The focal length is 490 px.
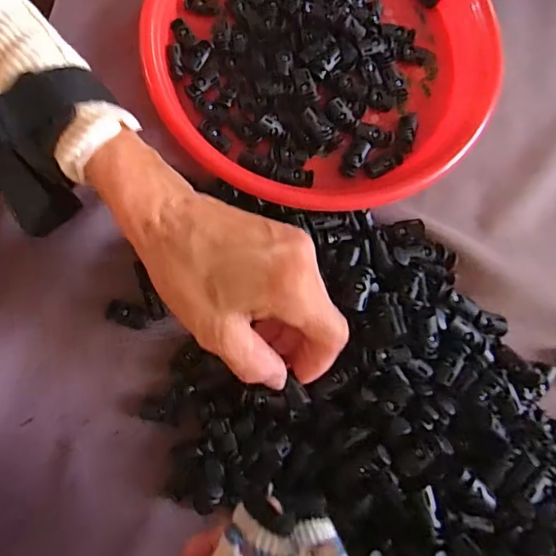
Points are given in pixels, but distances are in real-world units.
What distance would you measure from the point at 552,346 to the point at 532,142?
146 millimetres

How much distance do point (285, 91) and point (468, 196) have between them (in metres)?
0.151

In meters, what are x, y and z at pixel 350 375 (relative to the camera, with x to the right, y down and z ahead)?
(0.039, 0.053, 0.321)

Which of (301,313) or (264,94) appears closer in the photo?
(301,313)

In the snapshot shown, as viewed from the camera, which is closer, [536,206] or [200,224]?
[200,224]

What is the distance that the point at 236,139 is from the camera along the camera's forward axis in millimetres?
344

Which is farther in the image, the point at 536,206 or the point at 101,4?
the point at 536,206

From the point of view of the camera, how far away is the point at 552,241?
379 millimetres

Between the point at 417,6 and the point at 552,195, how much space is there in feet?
0.576

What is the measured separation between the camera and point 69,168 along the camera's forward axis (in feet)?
0.731

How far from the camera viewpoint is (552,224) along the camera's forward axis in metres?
0.382

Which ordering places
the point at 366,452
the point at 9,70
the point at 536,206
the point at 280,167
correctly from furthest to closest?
the point at 536,206, the point at 280,167, the point at 366,452, the point at 9,70

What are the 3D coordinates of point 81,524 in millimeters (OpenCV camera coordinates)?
(-124, 146, 319)

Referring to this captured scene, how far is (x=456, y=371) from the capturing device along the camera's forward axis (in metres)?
0.332

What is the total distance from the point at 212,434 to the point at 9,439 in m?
0.129

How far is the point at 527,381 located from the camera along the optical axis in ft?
1.155

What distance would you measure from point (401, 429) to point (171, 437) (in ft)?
0.452

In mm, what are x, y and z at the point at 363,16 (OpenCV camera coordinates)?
(64, -198, 353)

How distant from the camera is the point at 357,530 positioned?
1.007 feet

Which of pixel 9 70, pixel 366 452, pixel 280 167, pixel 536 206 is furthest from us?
pixel 536 206

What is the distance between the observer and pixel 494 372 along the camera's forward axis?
0.339 m

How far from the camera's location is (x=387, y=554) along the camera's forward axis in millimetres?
307

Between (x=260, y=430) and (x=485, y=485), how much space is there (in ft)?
0.409
